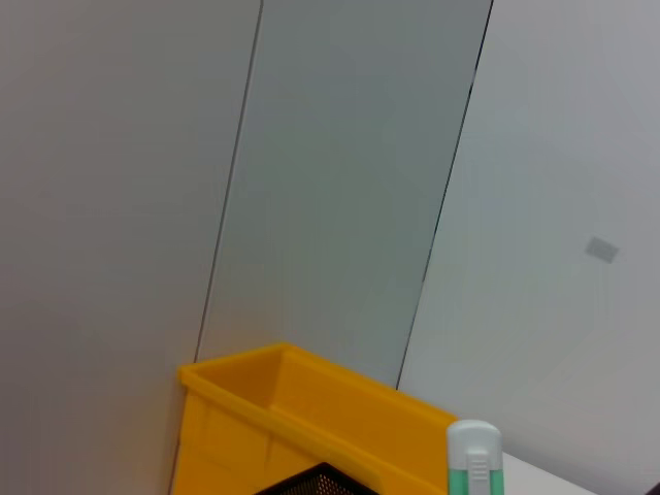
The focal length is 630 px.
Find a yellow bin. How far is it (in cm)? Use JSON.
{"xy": [303, 413], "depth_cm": 58.0}
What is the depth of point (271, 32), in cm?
48.2
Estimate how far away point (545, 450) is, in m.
0.77
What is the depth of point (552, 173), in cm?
75.0
